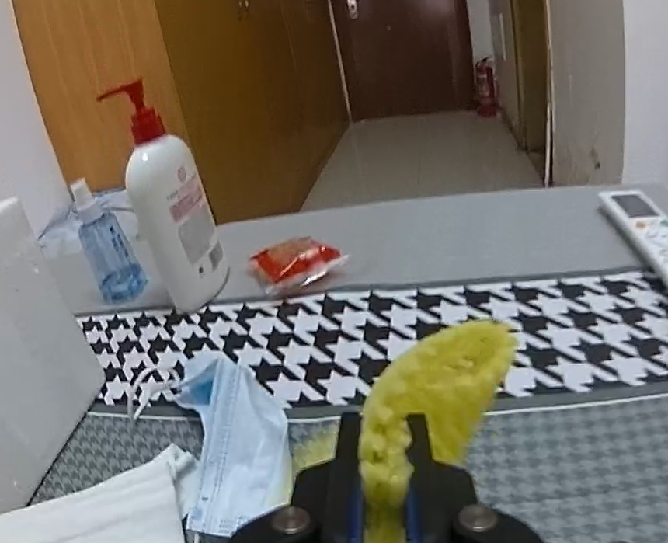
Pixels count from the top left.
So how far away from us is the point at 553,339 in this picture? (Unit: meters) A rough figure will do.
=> Its depth is about 0.28 m.
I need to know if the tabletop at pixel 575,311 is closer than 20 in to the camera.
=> yep
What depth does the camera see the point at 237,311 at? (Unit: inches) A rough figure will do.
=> Roughly 15 in.
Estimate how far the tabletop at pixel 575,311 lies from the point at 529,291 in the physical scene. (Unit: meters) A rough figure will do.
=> roughly 0.04 m
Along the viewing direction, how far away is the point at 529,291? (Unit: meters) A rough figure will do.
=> 0.33 m from the camera.
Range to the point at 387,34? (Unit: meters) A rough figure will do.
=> 3.41 m from the camera.
